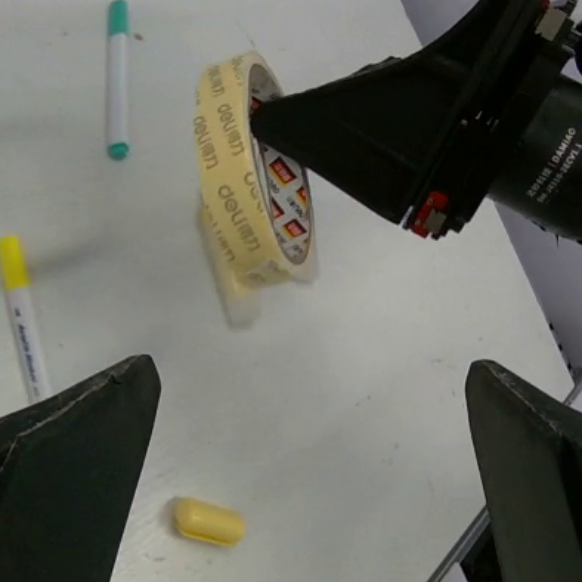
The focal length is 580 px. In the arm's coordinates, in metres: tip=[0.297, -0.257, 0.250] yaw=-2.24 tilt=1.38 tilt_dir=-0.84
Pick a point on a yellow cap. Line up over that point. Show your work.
Yellow cap: at (198, 520)
Where the gripper would land: (34, 469)
Error right in the picture ≈ 0.092 m
Error up in the picture ≈ -0.021 m
Picture right, in the arm's axes = (cos(yaw), sin(yaw)) = (cos(-2.24), sin(-2.24)) = (-0.620, -0.784)
Picture up, in the arm's axes = (-sin(yaw), cos(yaw)) = (0.784, -0.620)
Move = error right × picture right + error up × picture up = 0.092 × (-0.620, -0.784) + (-0.021) × (0.784, -0.620) = (-0.074, -0.059) m
New position = tip + move = (0.297, -0.257) + (-0.074, -0.059) = (0.223, -0.316) m
Distance to move = √((-0.074)² + (-0.059)²) = 0.095 m
Already lined up (within 0.02 m)? 0.095 ≥ 0.02, so no
